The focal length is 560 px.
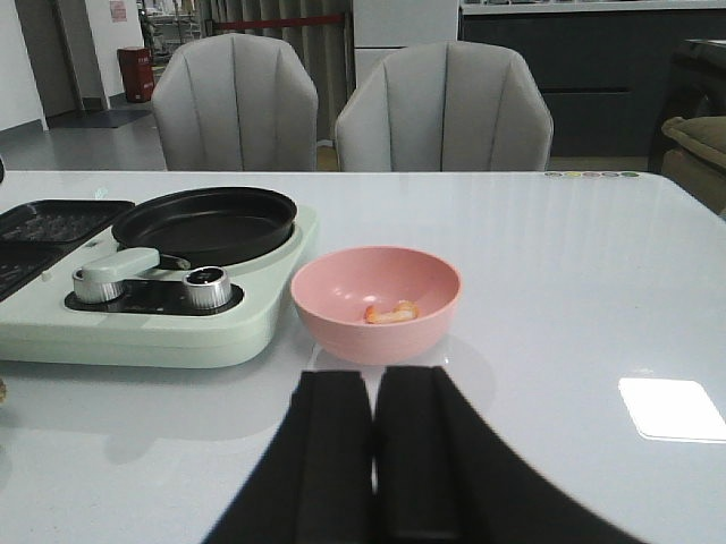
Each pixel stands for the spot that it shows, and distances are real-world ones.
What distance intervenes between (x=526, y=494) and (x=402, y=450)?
0.022 metres

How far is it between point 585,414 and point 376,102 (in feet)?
3.378

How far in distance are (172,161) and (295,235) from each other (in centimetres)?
130.1

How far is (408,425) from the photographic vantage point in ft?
0.307

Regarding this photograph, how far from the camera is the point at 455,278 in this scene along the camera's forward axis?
0.441m

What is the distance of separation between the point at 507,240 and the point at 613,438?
0.316 meters

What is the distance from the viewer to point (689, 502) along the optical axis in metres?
0.308

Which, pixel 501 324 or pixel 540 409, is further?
pixel 501 324

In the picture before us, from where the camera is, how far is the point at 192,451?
35.6 cm

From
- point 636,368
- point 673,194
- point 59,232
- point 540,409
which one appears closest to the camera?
point 540,409

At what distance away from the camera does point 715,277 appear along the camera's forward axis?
54.9cm

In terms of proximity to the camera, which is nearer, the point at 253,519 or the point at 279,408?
the point at 253,519

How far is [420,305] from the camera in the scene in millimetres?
465

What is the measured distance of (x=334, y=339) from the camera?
1.287ft

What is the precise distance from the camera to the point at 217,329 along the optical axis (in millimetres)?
378

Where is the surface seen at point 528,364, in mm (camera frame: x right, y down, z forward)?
(128, 80, 427)

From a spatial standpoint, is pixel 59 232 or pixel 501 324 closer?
pixel 501 324

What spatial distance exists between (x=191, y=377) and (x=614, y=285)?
0.394 metres

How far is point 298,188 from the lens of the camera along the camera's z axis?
84.0 centimetres

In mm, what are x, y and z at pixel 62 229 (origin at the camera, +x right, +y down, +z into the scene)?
(-294, -29, 558)

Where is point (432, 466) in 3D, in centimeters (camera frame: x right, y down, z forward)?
(1.1, 3.1, 8.4)

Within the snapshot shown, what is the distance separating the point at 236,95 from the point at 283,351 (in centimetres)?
146.4

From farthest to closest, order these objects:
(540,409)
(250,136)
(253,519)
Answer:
(250,136) → (540,409) → (253,519)
